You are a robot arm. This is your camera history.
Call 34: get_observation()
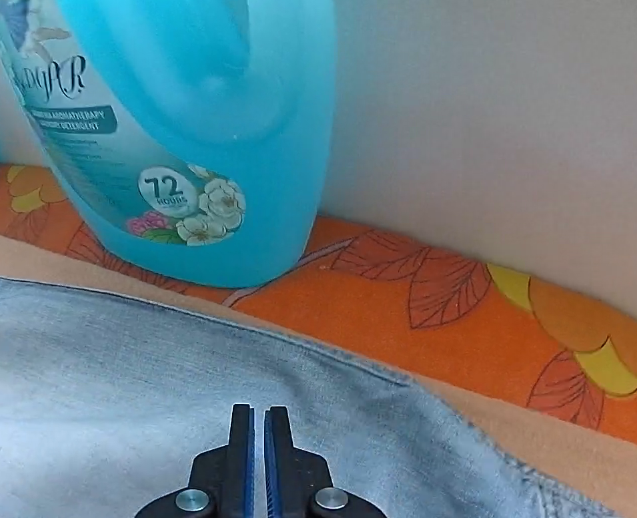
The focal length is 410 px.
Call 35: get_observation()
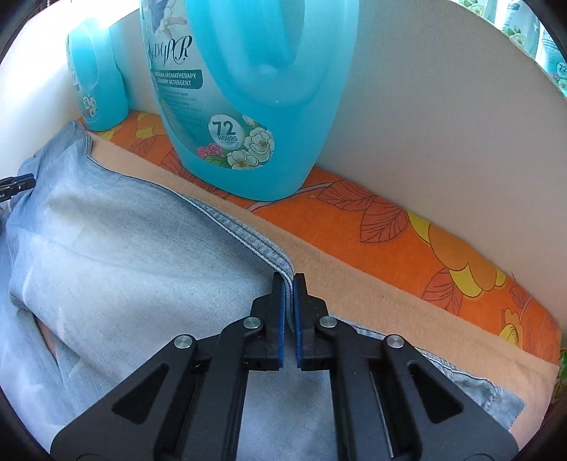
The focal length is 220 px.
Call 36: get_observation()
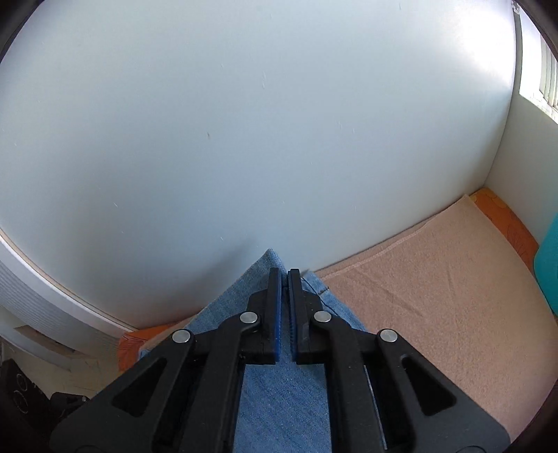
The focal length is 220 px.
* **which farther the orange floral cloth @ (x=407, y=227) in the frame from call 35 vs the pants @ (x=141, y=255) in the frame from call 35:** The orange floral cloth
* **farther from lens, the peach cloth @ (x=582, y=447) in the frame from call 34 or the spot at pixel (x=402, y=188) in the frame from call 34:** The spot at pixel (x=402, y=188) in the frame from call 34
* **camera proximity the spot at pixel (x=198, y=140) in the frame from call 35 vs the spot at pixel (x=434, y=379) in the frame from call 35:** The spot at pixel (x=434, y=379) in the frame from call 35
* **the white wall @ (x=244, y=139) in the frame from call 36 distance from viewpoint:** 0.110 m
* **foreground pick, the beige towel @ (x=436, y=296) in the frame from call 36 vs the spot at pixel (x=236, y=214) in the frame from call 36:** The spot at pixel (x=236, y=214) in the frame from call 36
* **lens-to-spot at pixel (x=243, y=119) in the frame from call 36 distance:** 0.100 m
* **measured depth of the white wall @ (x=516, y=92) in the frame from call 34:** 0.140 m
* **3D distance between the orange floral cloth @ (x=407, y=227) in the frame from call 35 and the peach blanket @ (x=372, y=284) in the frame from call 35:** 0.070 m
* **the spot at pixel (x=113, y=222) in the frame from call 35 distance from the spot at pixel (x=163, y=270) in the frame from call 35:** 0.076 m
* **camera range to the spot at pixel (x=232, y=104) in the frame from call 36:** 0.093 m
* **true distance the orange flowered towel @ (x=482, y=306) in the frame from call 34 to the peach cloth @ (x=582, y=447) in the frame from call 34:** 0.085 m
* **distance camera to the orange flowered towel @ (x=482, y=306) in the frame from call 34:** 0.192 m
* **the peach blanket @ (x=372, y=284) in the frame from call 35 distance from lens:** 0.143 m
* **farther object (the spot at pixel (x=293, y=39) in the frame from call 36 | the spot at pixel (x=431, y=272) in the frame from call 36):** The spot at pixel (x=431, y=272) in the frame from call 36
